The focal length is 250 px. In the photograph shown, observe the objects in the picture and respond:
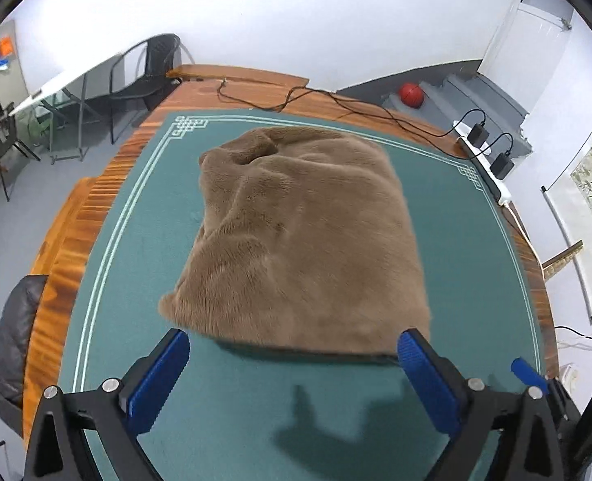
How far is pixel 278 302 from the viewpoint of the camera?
182mm

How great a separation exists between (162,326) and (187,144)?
0.307 m

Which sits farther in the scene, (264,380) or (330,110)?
(330,110)

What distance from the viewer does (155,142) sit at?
382 millimetres

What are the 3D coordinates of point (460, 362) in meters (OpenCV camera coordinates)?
(0.220, 0.156, 0.253)

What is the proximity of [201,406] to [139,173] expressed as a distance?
1.119 ft

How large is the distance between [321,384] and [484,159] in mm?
688

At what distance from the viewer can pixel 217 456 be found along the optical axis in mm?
158

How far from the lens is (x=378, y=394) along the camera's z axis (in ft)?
0.712

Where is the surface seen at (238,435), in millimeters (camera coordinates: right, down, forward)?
(-53, 175, 174)

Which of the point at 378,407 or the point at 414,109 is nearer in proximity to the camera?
the point at 378,407

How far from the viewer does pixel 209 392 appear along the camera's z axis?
0.193m

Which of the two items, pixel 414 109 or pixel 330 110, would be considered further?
pixel 414 109

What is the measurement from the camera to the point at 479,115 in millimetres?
1174

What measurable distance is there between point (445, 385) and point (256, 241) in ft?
0.529

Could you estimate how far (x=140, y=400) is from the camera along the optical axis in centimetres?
6.1

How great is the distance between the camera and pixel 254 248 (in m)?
0.191

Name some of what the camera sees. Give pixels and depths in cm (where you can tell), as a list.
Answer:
- green mat (143,225): 28.3 cm
- wooden table (62,242)
- folded brown fleece garment (298,242): 20.7 cm
